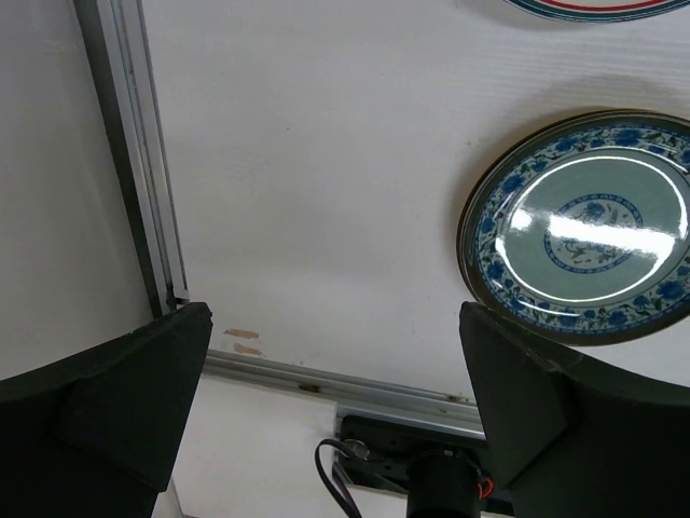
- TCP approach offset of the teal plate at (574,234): 9 cm
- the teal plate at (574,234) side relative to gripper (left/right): right
